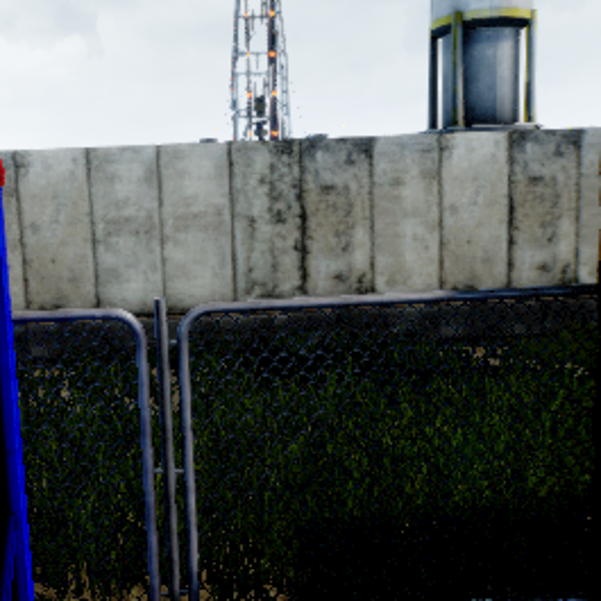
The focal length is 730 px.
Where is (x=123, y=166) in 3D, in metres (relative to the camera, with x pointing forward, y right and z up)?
(12.07, -3.04, 2.30)

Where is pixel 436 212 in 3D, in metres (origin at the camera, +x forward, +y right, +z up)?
(13.18, 2.33, 1.58)

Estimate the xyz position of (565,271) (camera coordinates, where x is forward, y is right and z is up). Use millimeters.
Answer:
(13775, 4670, 555)

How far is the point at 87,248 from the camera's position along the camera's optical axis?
39.9ft

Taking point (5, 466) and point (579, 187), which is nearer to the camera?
point (5, 466)

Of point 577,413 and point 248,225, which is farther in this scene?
point 248,225

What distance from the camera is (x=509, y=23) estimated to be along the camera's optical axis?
31060mm

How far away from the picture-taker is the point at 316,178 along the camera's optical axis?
12702 millimetres

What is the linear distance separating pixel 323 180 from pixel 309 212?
0.59 meters

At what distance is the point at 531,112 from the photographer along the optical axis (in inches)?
1257

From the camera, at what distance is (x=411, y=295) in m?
4.33

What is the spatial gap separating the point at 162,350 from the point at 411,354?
25.0ft

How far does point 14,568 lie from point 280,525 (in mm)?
2942

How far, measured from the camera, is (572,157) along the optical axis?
13471 millimetres

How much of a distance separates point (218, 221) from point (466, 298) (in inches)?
338

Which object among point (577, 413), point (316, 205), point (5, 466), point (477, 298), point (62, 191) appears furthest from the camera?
point (316, 205)

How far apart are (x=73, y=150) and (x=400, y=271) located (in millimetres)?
6074

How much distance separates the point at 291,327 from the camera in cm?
1299

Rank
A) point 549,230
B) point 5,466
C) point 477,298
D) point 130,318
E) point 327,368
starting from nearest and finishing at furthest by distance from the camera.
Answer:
point 5,466 → point 130,318 → point 477,298 → point 327,368 → point 549,230

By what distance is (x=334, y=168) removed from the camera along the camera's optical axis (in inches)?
502

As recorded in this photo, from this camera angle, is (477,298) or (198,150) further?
(198,150)

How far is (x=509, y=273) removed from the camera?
13.6 meters

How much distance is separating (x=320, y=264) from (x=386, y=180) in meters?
1.85
